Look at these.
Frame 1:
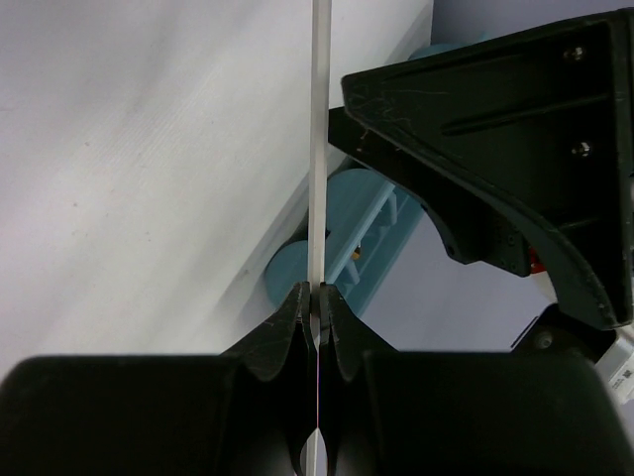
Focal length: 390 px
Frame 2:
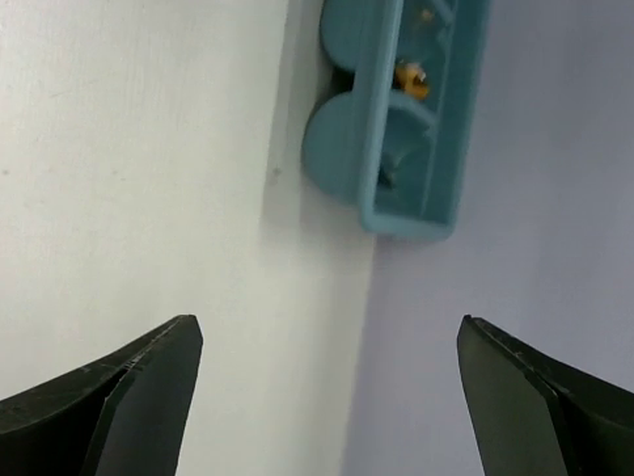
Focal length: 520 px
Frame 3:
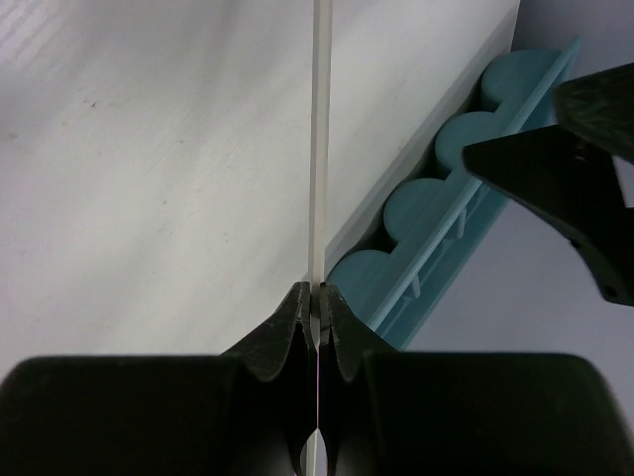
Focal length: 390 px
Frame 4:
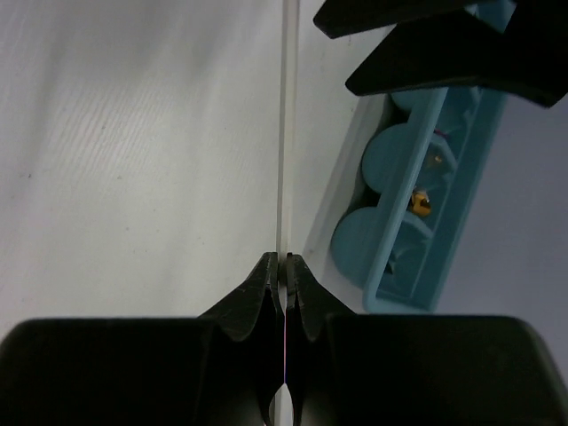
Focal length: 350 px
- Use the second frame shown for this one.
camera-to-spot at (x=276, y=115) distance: 47 cm
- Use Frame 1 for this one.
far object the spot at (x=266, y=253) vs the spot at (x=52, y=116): The spot at (x=266, y=253)
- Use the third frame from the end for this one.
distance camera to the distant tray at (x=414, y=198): 69 cm
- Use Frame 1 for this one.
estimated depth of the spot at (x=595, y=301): 13 cm
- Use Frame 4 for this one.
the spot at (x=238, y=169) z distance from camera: 33 cm
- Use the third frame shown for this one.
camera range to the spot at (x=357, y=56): 31 cm
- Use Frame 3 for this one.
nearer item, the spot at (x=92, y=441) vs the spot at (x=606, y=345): The spot at (x=92, y=441)
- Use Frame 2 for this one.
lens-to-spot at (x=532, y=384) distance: 9 cm
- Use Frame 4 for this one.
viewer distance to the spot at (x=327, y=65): 39 cm
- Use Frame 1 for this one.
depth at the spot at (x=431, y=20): 60 cm
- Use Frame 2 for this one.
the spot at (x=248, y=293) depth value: 47 cm
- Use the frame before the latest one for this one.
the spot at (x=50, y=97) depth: 16 cm
